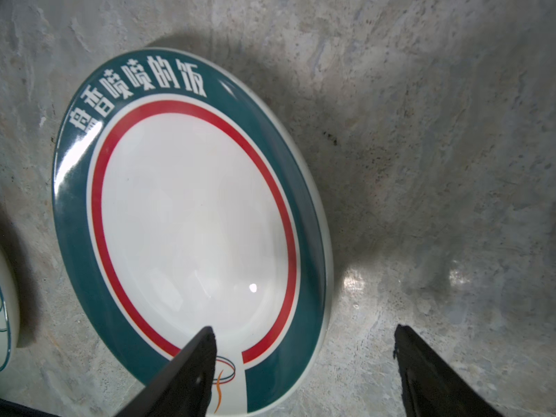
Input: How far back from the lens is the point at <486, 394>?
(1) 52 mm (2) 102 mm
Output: 2
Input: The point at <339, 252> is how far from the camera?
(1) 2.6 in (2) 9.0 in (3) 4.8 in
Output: 3
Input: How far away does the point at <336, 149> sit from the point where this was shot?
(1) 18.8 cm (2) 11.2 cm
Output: 2
